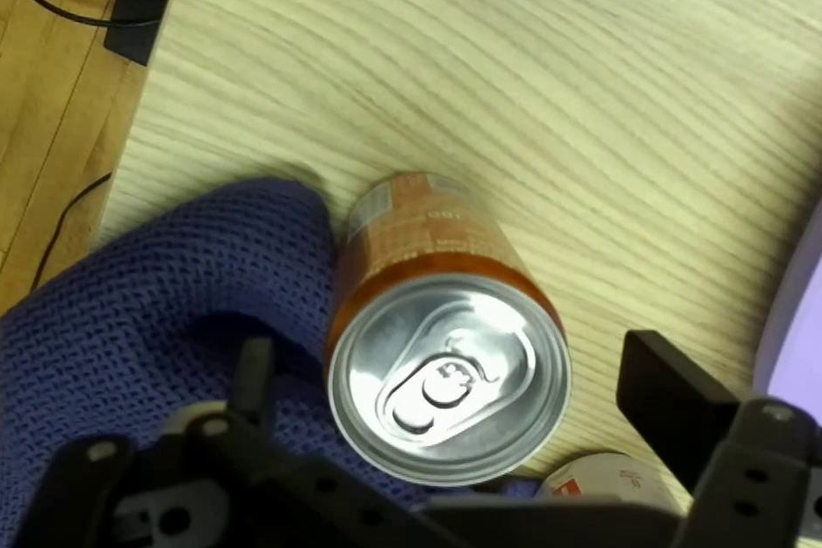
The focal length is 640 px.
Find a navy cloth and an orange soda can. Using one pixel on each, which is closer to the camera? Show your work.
Navy cloth: pixel (163, 304), depth ≈ 21.1 cm
Orange soda can: pixel (444, 329), depth ≈ 13.9 cm
Depths: 13.9 < 21.1
Closer to the camera: orange soda can
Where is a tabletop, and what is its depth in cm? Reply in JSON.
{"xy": [251, 93], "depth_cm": 22.2}
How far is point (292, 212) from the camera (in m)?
0.218
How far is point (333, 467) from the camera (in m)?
0.098
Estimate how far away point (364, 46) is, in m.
0.215
